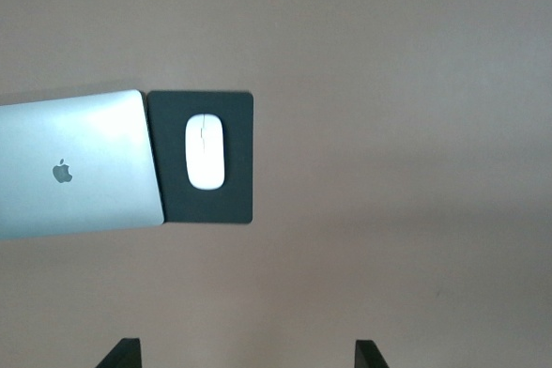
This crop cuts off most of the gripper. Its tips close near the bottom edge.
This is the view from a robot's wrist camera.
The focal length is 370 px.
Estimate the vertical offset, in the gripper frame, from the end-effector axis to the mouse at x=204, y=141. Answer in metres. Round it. Up 0.15 m.
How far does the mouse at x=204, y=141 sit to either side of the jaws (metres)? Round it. Left 0.09 m.
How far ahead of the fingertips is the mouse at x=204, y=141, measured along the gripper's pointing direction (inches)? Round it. 16 in.
